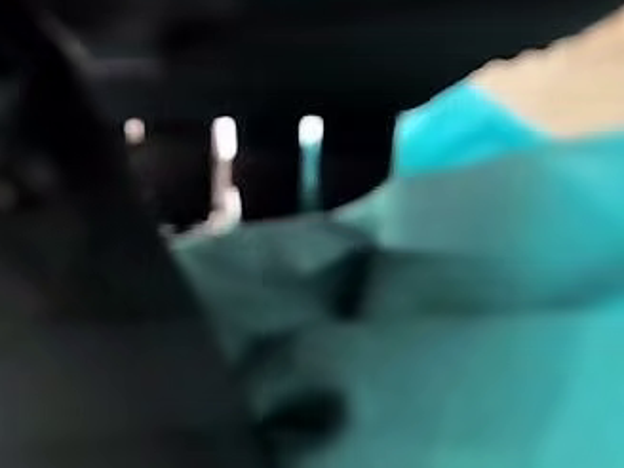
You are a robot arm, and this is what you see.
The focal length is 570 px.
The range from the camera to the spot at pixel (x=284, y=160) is 113 millimeters.
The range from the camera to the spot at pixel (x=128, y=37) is 62 millimeters.
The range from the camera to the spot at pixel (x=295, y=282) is 84 millimeters.
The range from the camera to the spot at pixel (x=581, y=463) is 78 millimeters.
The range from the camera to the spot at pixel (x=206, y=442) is 61 millimeters.
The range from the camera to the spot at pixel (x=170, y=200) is 112 millimeters.
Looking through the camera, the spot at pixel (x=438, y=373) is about 79 millimeters away.
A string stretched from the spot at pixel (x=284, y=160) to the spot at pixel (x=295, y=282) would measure 36 millimeters.
